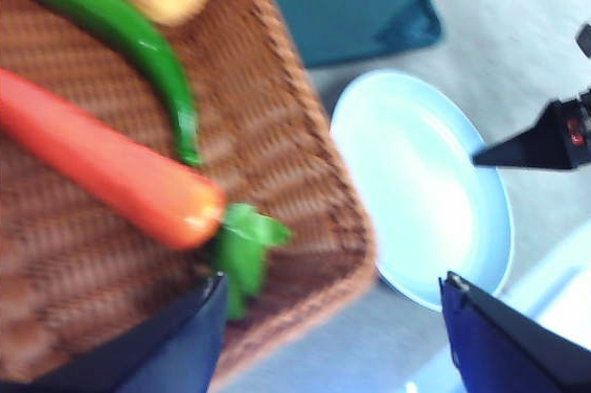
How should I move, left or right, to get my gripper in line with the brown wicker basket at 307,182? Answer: Confirmed: left.
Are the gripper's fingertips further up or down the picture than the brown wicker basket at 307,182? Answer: In the picture, the gripper's fingertips appear further down.
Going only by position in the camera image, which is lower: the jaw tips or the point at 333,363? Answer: The point at 333,363 is lower in the camera image.
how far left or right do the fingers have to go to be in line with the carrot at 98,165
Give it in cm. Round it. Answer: Roughly 11 cm to the left.
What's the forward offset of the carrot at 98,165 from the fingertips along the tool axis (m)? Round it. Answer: Roughly 0.10 m.
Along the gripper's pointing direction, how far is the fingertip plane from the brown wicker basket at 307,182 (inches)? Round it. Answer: Approx. 6 in.
